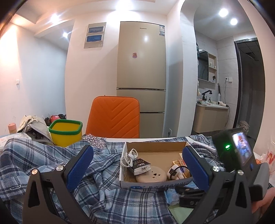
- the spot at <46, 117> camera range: 2.16 metres
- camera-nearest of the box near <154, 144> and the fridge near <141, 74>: The box
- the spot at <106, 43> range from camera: 1.31 metres
